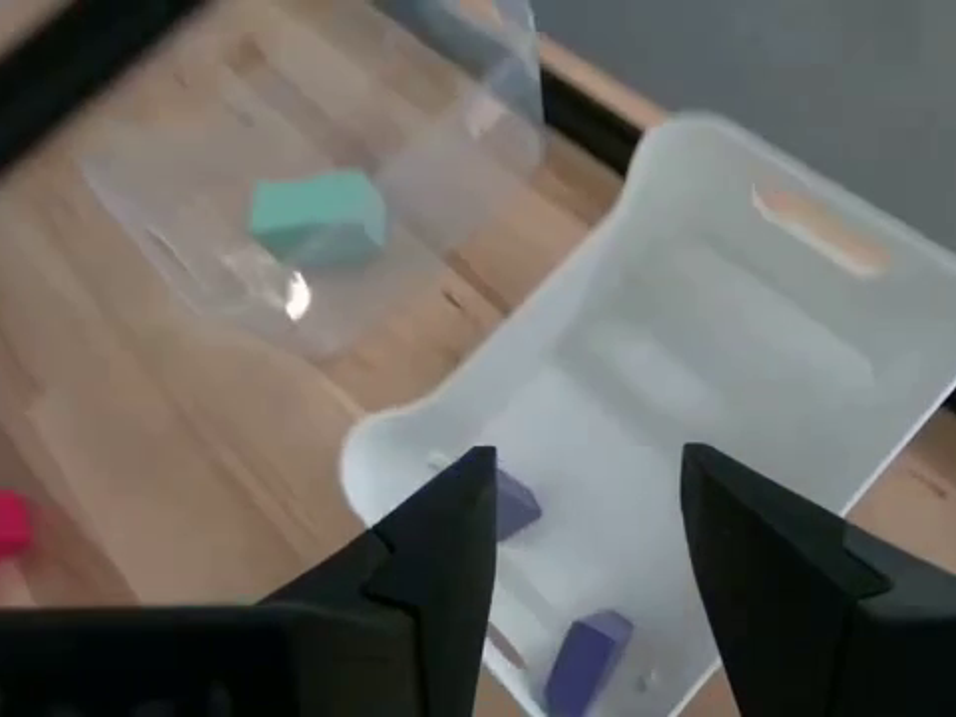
> In image pixel coordinates, with x growing rightward, does the purple block at <596, 638> have a larger x value than the teal cube at <345, 238>?
yes
> Which side of the purple block at <596, 638> needs a block so the teal cube at <345, 238> can't slide sideways into it, left or right, from the camera's view?
left
